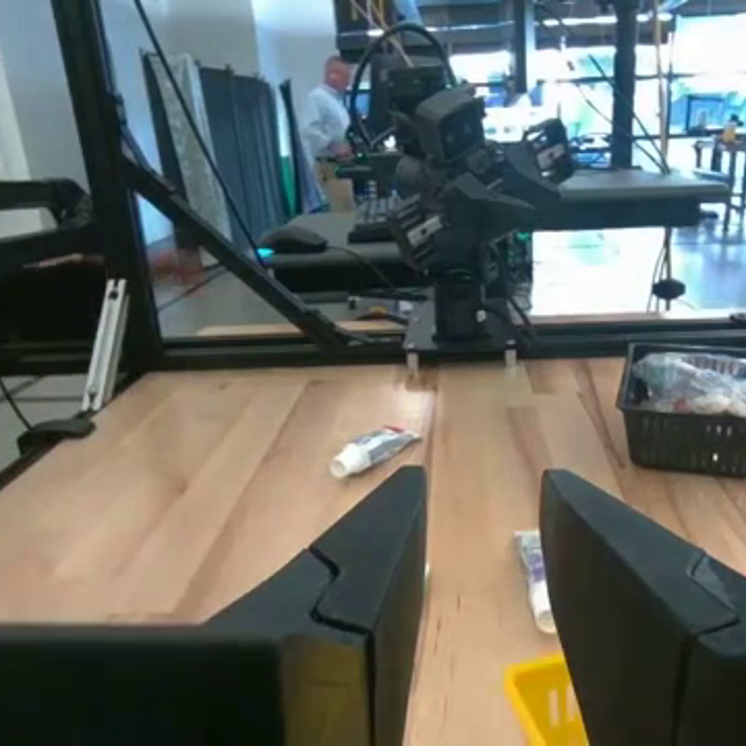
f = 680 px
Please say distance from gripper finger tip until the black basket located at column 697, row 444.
406 mm
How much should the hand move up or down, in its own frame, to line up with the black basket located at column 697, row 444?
down 155 mm
